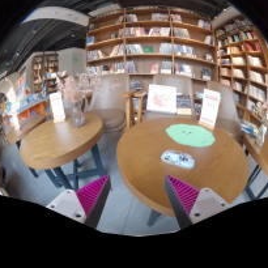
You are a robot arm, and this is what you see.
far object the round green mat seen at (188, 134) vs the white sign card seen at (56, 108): white sign card
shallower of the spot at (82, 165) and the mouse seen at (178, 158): mouse seen at (178, 158)
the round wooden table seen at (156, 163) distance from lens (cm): 35.9
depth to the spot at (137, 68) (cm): 206.7
